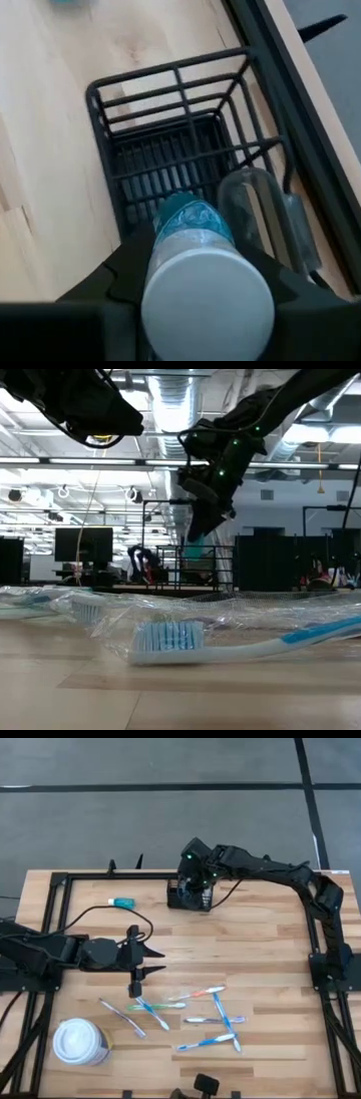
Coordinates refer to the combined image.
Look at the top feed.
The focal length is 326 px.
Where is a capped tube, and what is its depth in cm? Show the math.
Location: (204, 286)
Endpoints: (145, 277), (263, 277)
Size in pixels = 263 - 145 = 118 px
Real size: about 2.1 cm
Depth = focal length * real size / size in pixels = 326 * 2.1 / 118 = 5.8 cm
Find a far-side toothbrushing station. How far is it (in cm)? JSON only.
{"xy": [181, 141], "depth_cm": 19.2}
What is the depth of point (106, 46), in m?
0.205
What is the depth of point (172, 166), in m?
0.178
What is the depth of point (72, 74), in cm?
20.5
